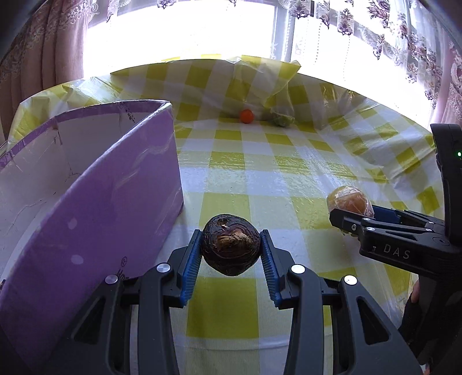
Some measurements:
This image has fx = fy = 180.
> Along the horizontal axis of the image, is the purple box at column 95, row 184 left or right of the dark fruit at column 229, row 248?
left
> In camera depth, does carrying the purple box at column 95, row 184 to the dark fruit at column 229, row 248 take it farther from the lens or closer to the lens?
farther
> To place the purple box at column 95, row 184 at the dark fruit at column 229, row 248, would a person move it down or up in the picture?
down
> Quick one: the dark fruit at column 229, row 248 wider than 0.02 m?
yes
